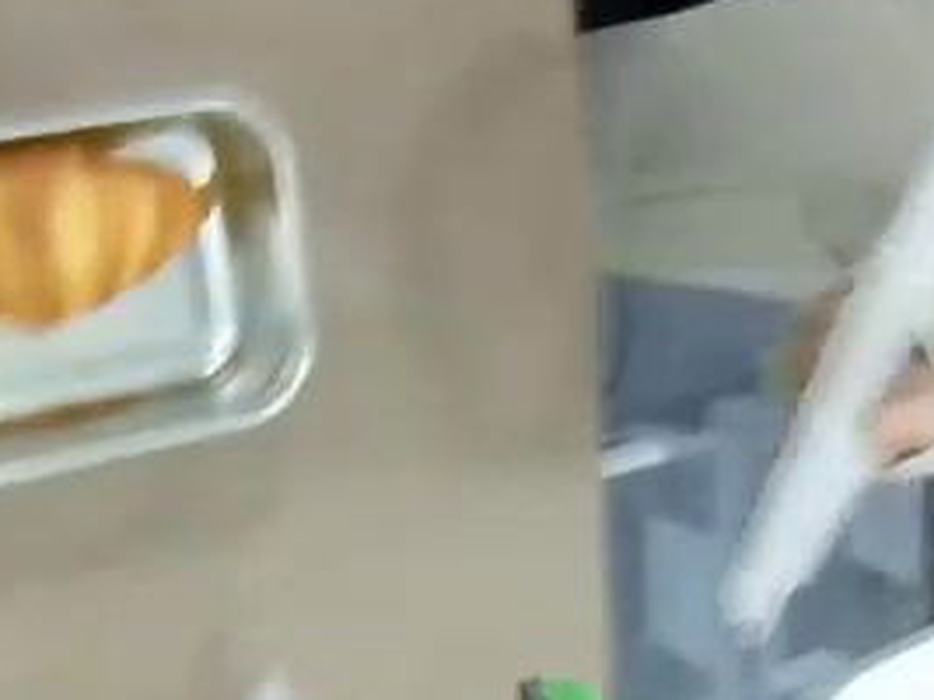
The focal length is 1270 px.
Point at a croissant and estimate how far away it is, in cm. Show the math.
Location: (26, 232)
Endpoints: (19, 148), (19, 323)
Size in the image = 323 - 148 = 175 px
Physical size ≈ 6.6 cm
Distance from the camera = focal length · physical size / size in the image = 1270 · 6.6 / 175 = 47.9 cm
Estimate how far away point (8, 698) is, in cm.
53.4
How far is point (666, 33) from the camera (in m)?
0.603
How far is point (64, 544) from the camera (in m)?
0.527
